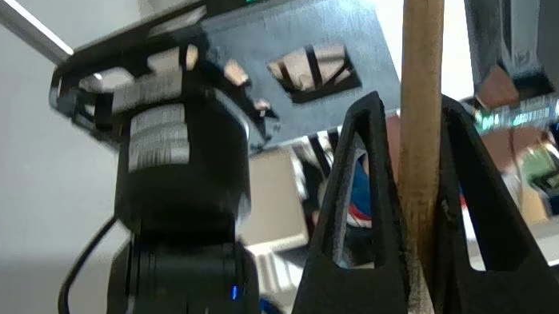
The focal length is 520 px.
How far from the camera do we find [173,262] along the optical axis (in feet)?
1.04

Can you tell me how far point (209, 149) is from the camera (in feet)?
1.06

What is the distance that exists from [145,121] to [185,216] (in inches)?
2.52

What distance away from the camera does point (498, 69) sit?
35.8cm

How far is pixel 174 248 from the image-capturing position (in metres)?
0.32

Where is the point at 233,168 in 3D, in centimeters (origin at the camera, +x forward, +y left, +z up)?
(32.9, 2.8, -0.7)

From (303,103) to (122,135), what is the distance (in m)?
0.12

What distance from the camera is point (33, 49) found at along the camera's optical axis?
1.847 feet

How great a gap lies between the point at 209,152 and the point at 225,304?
91 mm

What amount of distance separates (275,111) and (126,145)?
0.330 ft

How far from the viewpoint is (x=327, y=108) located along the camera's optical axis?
0.37 m

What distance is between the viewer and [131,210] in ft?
1.03

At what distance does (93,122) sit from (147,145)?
0.06 metres

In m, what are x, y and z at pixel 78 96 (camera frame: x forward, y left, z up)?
(0.348, 0.126, 0.039)

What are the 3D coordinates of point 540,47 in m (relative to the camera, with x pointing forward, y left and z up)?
(0.308, -0.166, 0.070)

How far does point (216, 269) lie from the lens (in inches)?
12.50

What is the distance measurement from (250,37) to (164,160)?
0.291ft

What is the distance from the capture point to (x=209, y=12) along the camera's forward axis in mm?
312
